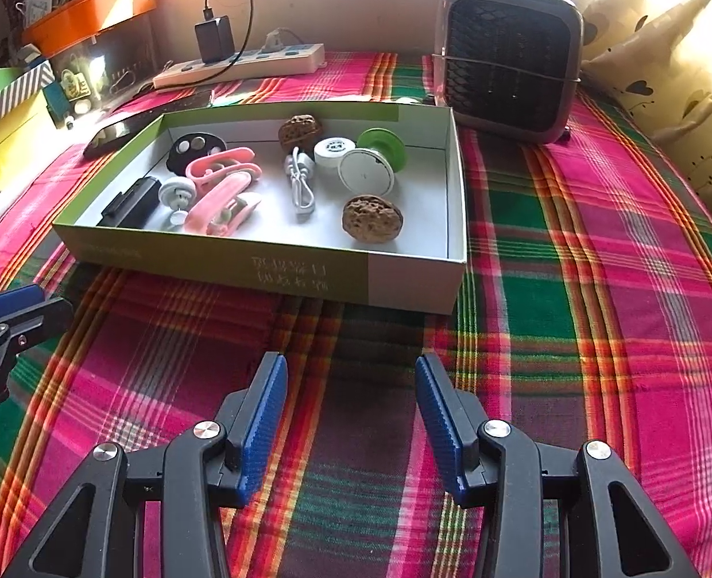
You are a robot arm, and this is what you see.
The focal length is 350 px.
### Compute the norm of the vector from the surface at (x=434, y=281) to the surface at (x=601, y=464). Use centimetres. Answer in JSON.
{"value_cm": 9.4}

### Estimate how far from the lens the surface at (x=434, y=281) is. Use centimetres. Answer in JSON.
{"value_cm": 13.9}

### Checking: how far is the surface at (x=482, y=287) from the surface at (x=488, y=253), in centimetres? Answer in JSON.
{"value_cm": 2.6}

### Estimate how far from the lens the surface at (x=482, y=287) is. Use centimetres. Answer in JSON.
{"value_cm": 16.7}

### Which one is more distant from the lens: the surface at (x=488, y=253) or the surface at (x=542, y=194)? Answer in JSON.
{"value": "surface at (x=542, y=194)"}

